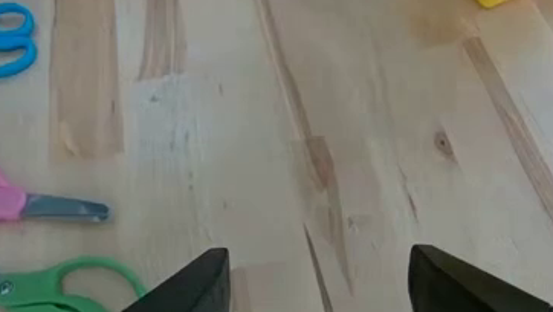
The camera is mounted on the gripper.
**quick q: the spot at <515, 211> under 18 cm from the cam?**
no

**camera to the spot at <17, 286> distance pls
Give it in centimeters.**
Maybe 23.8 cm.

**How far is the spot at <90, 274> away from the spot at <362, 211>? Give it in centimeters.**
Around 14.0 cm, point to point.

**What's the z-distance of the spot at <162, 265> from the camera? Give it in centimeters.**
Somewhere near 24.4 cm.

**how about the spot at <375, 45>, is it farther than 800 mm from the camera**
no

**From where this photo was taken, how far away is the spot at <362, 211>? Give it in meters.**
I'd say 0.253 m.

